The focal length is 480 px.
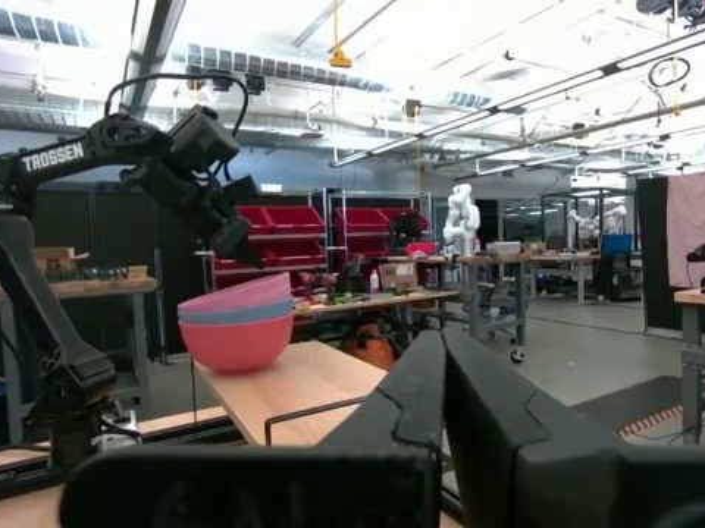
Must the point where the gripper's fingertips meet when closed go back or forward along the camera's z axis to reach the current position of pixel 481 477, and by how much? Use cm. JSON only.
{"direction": "back", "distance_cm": 3.5}

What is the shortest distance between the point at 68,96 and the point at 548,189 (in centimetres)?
524.9

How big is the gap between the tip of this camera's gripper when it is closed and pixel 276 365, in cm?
57.3

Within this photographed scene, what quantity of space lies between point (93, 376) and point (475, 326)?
133.25 inches

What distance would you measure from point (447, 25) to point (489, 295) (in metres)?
2.299

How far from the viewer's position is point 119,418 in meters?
0.802

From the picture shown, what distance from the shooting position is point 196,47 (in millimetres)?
3763

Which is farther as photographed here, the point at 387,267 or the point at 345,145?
the point at 345,145

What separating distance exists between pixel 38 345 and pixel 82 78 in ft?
14.600

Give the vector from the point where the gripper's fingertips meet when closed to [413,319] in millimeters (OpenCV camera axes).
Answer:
(505, 449, 3911)

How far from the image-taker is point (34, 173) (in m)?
0.663

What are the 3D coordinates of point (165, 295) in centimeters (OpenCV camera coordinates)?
(-148.0, 25.3, 391.8)

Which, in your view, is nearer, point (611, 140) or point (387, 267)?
point (387, 267)

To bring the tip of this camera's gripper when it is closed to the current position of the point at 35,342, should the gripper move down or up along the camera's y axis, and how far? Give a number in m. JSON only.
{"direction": "down", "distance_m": 0.088}

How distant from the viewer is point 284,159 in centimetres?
525.8

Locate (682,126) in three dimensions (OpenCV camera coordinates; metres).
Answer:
(3.606, -1.503, 4.904)

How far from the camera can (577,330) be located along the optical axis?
4746 mm

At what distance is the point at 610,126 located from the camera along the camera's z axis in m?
5.098

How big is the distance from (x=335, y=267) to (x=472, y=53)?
2.415 metres

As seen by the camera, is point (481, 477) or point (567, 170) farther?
point (567, 170)

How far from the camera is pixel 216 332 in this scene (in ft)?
1.958

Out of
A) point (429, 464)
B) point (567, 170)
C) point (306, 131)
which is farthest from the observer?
point (567, 170)

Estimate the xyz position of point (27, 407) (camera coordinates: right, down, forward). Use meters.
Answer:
(-1.604, 0.711, 2.477)

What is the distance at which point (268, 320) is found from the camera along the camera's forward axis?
0.605 meters

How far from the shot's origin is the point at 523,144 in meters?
5.454

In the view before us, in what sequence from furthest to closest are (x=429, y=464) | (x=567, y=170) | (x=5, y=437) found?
(x=567, y=170)
(x=5, y=437)
(x=429, y=464)

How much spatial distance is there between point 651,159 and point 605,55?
77.89 inches
